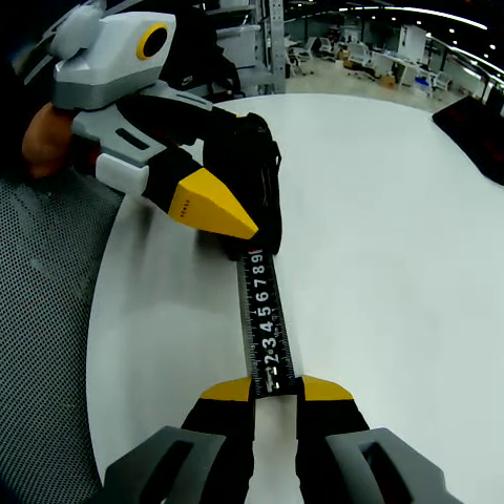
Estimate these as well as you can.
Across, is the tape measure bigger than 10 millimeters?
Answer: Yes.
